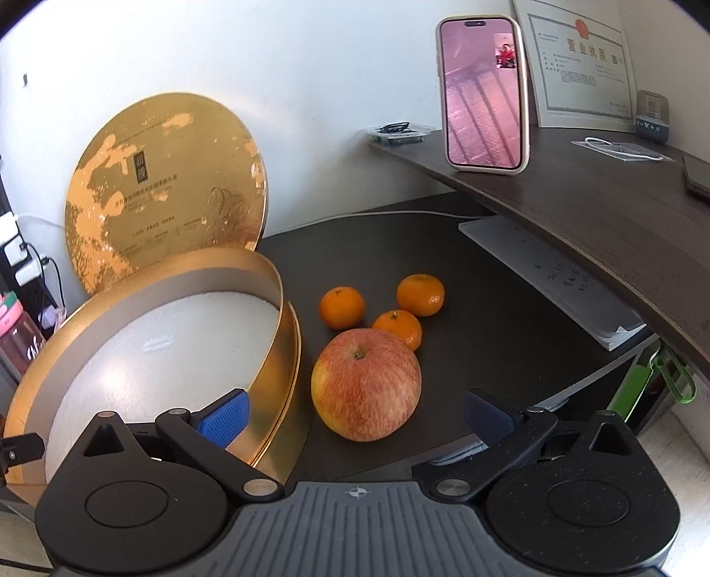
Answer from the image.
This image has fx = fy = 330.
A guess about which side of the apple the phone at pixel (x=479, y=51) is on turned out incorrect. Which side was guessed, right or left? left
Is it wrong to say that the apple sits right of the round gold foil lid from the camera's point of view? no
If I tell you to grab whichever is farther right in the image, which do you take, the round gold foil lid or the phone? the phone
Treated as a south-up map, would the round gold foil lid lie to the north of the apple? no
